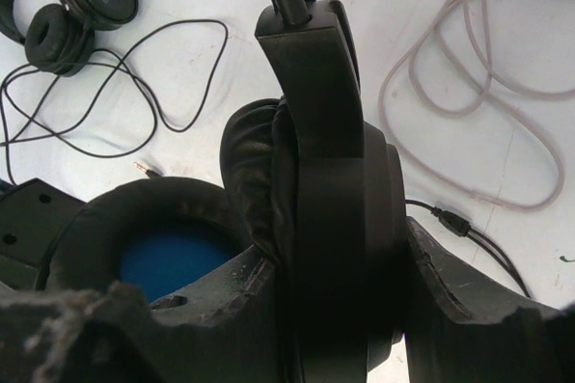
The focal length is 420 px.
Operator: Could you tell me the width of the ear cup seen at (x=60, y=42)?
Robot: 7 centimeters
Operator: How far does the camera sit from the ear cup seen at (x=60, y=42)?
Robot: 40 centimeters
